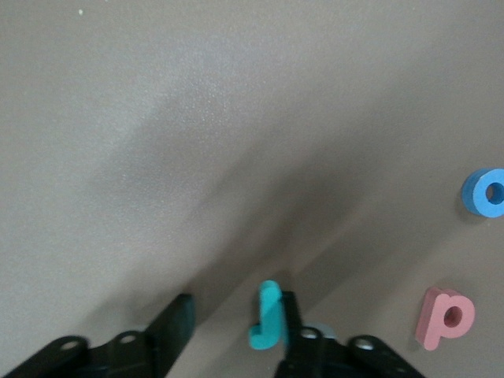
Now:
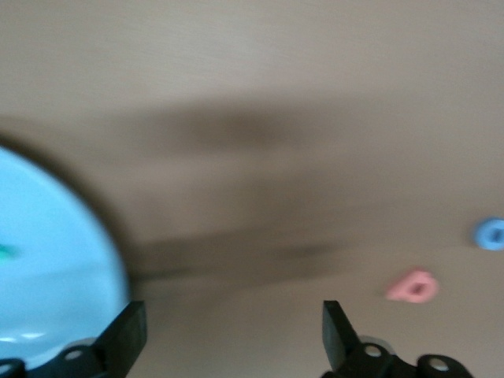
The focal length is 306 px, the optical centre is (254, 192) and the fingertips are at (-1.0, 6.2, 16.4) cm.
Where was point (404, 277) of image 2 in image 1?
[427, 310]
